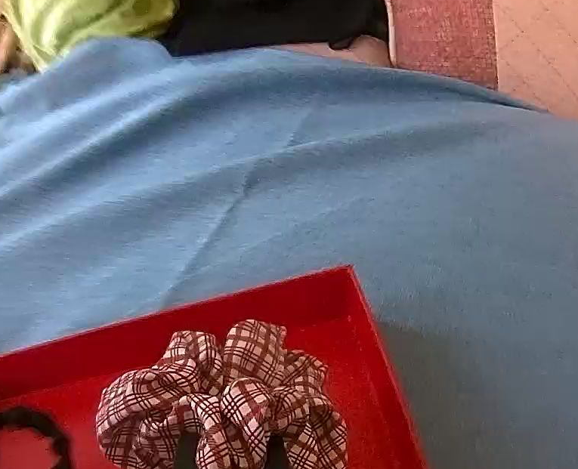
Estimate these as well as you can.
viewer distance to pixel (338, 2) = 44.3 centimeters
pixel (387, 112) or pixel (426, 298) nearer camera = Pixel (426, 298)
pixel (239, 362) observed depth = 13.2 centimeters
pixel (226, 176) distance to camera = 31.0 centimeters
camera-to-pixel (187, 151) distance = 33.9 centimeters
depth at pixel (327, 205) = 28.6 centimeters
